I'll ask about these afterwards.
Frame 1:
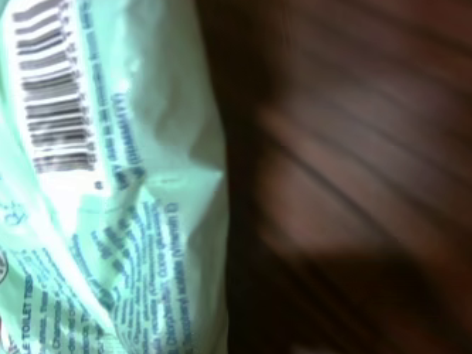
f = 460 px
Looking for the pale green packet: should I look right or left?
Left.

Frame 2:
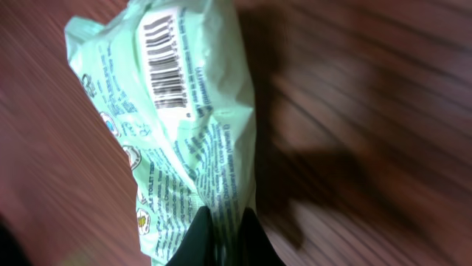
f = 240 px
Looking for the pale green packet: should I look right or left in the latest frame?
Left.

